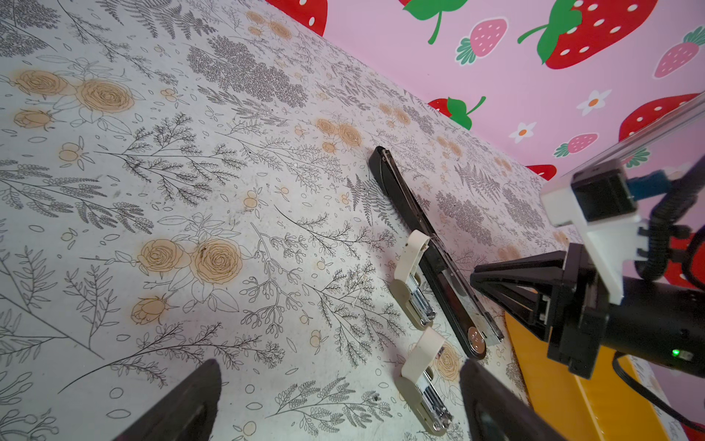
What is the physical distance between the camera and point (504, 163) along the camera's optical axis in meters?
0.653

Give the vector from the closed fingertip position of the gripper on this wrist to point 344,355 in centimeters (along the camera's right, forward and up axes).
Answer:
(0.3, 13.6, -5.8)

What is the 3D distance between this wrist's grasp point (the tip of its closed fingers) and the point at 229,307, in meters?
0.143

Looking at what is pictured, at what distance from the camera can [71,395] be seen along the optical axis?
14.4 centimetres

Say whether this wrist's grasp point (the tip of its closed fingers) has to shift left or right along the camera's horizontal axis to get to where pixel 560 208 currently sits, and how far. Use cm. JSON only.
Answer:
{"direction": "right", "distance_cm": 16.8}

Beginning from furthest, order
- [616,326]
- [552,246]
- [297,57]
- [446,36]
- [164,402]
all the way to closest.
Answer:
[552,246] → [446,36] → [297,57] → [616,326] → [164,402]

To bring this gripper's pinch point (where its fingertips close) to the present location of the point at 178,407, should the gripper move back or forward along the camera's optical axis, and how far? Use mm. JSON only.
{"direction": "back", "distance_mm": 24}

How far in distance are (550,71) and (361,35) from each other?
435 millimetres

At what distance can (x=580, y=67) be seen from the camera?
550 millimetres

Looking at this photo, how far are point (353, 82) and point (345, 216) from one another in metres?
0.289

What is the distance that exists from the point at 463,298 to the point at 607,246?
5.82 inches

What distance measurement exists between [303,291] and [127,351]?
130 mm

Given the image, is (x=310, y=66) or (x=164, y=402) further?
(x=310, y=66)

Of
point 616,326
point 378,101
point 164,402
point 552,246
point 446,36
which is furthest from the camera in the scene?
point 552,246

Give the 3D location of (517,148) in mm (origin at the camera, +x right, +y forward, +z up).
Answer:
(514, 721, 226)

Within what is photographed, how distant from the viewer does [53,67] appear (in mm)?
222

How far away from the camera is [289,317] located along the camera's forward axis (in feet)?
0.727

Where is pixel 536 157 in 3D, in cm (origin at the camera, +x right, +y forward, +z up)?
(58.8, 74.4, 20.6)

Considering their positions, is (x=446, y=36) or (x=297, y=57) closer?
(x=297, y=57)

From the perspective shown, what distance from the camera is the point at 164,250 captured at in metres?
0.199

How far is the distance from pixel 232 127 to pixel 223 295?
0.184 metres

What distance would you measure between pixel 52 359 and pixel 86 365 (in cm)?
1.7

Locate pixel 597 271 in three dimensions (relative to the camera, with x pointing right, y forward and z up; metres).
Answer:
(0.213, 0.205, -0.031)

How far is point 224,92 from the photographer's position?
0.303m

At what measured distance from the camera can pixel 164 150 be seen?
0.772ft

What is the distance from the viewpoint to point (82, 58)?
0.780 ft

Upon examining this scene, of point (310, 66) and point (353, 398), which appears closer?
point (353, 398)
